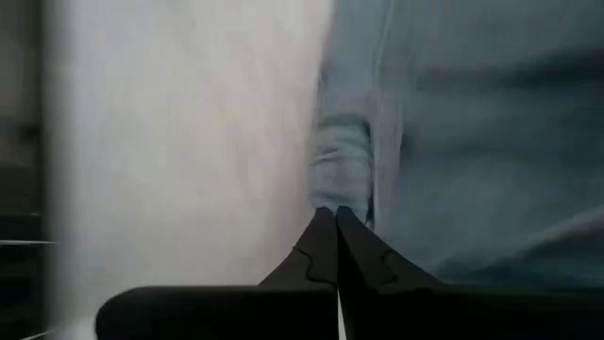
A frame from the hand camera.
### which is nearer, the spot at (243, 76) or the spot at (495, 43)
the spot at (495, 43)

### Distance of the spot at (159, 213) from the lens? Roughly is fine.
170 mm

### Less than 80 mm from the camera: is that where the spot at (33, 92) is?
no

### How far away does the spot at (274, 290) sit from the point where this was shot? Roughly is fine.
35 mm

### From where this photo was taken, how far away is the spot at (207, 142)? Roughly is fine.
183 mm

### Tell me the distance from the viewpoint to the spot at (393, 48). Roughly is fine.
172 mm

